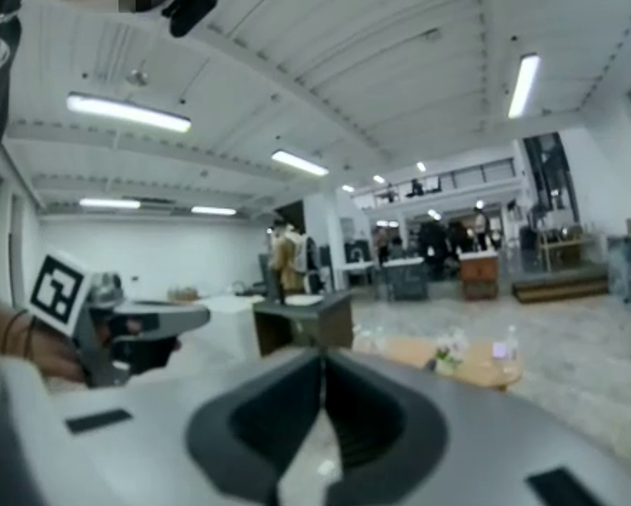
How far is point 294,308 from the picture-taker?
167.3cm

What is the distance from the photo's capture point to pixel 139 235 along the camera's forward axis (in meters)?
4.73

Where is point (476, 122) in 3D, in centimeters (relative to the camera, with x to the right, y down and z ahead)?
(261.9, -213.1, 264.2)

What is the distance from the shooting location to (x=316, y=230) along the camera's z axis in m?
5.65

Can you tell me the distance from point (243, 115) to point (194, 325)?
2819mm

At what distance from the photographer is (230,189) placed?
4872mm

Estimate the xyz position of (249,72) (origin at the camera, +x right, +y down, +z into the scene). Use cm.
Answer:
(-57.8, -153.0, 145.2)

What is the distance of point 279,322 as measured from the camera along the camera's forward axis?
7.068ft

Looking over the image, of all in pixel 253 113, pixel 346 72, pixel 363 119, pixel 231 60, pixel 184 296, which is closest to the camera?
pixel 231 60

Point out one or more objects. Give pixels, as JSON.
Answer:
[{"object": "coffee table", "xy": [431, 355]}]

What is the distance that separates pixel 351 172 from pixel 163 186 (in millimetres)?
4129

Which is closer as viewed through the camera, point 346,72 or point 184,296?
point 346,72

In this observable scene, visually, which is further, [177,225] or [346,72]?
[177,225]

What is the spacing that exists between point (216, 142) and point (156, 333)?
3.35 metres

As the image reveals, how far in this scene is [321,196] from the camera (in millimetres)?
5590

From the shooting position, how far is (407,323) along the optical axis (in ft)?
9.36

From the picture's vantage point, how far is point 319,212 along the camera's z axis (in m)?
5.62

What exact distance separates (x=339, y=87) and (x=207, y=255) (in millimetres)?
5664
